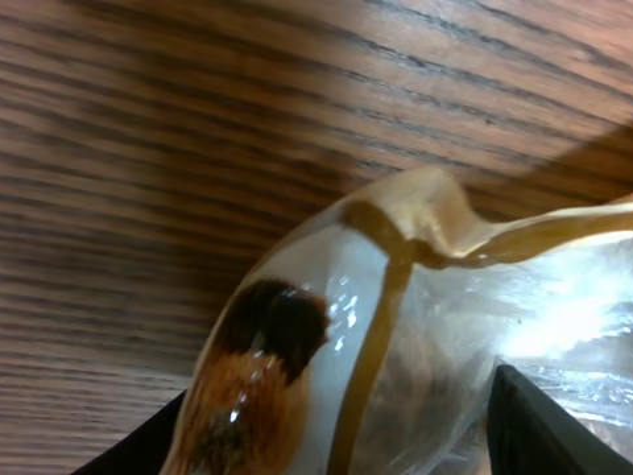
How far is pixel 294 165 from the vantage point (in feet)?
0.27

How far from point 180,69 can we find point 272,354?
51mm

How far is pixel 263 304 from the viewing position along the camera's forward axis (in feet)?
0.24

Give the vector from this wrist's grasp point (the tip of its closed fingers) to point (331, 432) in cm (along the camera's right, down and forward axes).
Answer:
(-0.6, 0.1, -1.8)

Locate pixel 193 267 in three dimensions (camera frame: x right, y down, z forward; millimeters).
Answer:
(-25, 6, 90)

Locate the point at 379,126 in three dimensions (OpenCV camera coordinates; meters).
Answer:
(0.012, -0.021, 0.081)

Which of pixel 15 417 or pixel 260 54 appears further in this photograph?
pixel 15 417

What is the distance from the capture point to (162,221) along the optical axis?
86 mm

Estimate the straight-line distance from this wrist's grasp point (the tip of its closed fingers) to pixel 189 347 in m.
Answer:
0.04

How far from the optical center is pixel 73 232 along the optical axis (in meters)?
0.09

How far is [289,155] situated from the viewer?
0.271ft

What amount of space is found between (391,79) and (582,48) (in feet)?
0.12

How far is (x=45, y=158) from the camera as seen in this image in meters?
0.08

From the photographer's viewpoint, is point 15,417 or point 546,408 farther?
point 15,417

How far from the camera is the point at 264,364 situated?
0.07 m

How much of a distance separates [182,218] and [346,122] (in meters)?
0.04

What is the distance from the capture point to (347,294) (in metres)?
0.07

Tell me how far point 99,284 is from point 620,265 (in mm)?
106

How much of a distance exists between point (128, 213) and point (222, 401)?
1.59 inches

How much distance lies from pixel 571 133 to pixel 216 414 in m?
0.09

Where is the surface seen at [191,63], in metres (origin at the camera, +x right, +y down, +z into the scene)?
(-0.021, -0.030, 0.076)

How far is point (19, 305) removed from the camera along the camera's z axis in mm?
92

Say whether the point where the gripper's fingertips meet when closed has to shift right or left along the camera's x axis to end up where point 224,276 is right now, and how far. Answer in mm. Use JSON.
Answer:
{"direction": "left", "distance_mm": 27}
